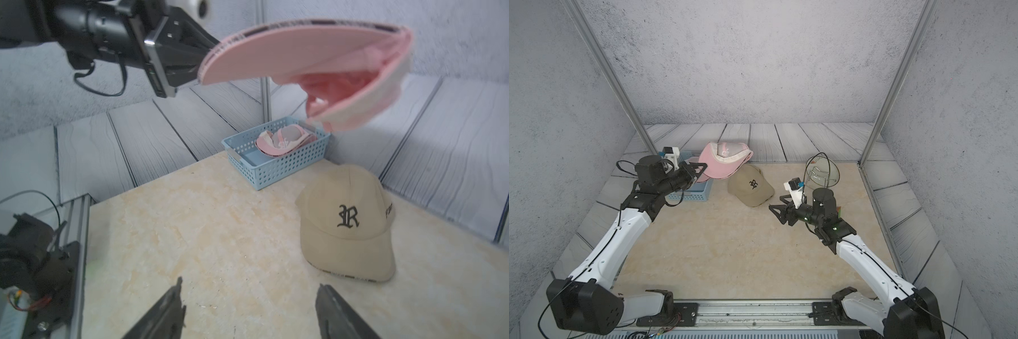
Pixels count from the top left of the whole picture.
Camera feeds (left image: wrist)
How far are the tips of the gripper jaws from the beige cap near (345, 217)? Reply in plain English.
The beige cap near (345, 217) lies roughly 31.9 cm from the fingertips.
